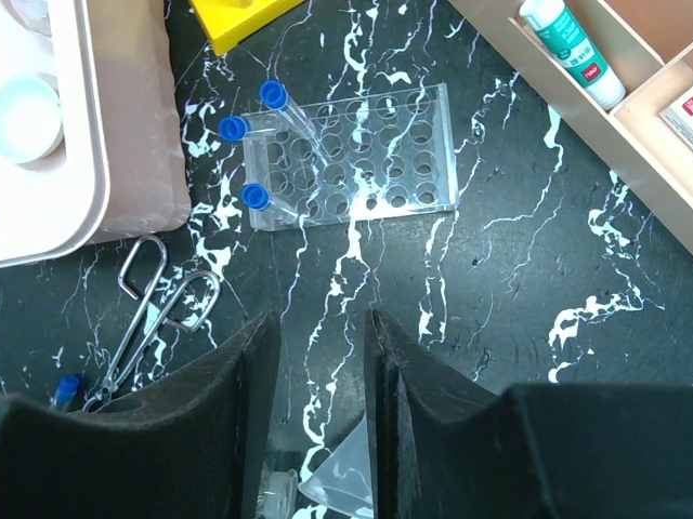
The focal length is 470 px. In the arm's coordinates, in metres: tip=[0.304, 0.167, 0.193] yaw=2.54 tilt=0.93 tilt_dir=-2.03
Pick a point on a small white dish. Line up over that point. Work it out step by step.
Small white dish: pixel (25, 129)
Spot straight below the gripper: (377, 299)
Error right in the image ~ -0.260 m
Error up in the image ~ 0.127 m
Image right, in the arm's axes = (cos(yaw), sin(yaw)) = (cos(2.54), sin(2.54)) = (-0.824, 0.566)
Image up, in the arm's axes = (-sin(yaw), cos(yaw)) = (-0.566, -0.824)
Move = error right * image right + error up * image up = -0.260 * (-0.824, 0.566) + 0.127 * (-0.566, -0.824) = (0.142, -0.252) m
New position = tip + move = (0.304, 0.167) + (0.142, -0.252) = (0.446, -0.085) m
Length of the move = sqrt(0.142**2 + (-0.252)**2) = 0.289 m
Lined up before moving (within 0.02 m)? 0.289 >= 0.02, so no
